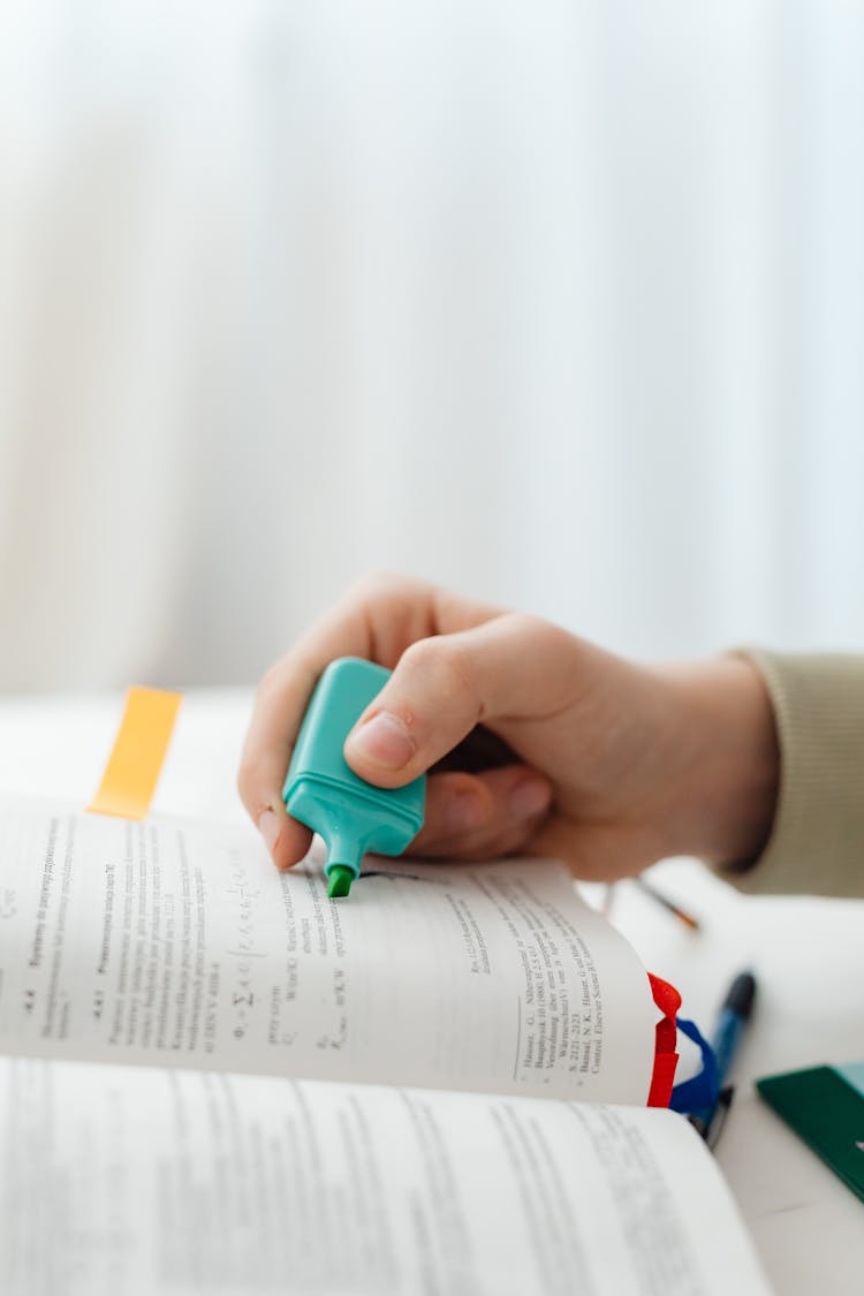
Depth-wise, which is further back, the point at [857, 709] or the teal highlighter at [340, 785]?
The point at [857, 709]
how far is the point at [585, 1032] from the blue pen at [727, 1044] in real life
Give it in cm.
Approx. 9.6 centimetres
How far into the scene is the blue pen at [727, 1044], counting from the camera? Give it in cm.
Approx. 60.9 centimetres
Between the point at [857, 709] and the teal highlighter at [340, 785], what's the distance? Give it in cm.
Approx. 24.3 centimetres
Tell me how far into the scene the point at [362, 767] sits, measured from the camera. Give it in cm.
Approx. 59.3 centimetres
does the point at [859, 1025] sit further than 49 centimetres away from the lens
Yes
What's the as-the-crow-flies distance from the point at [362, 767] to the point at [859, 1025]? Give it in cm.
Approx. 19.8 centimetres
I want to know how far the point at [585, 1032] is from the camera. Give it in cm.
Approx. 53.2 centimetres
